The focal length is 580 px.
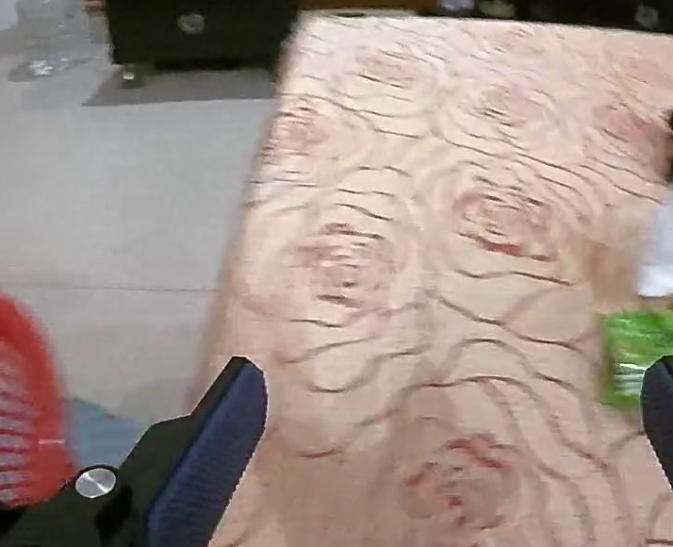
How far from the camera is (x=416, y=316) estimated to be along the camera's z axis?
27.2 cm

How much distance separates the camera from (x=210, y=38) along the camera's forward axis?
4.387ft

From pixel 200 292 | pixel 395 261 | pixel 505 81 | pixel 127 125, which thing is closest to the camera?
pixel 395 261

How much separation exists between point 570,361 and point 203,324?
66.4cm

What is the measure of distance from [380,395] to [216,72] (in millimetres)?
1407

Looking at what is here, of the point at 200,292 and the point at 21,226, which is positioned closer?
the point at 200,292

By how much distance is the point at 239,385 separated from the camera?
108 mm

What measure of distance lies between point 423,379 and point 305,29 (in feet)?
1.480

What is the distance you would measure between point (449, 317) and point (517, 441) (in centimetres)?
7.3

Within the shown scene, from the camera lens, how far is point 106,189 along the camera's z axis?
1.108 metres

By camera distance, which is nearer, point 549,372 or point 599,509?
point 599,509

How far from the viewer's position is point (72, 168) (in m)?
1.173

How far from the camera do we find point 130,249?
0.971 metres

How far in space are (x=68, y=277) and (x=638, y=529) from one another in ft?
3.073

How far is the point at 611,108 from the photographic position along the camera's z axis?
425 mm

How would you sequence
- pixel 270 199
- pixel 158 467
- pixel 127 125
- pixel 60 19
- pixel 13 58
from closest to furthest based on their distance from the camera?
pixel 158 467
pixel 270 199
pixel 127 125
pixel 60 19
pixel 13 58

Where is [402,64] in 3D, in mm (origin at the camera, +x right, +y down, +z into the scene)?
(55, -186, 495)

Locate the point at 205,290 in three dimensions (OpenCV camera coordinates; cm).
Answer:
(-20.3, 2.7, 89.2)

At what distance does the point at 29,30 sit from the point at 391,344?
1.782 meters

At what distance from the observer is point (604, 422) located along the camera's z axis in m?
0.219

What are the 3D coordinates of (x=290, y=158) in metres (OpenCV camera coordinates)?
(-0.031, -0.075, 0.380)

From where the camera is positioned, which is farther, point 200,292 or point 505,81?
point 200,292

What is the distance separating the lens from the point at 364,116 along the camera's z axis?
1.382ft
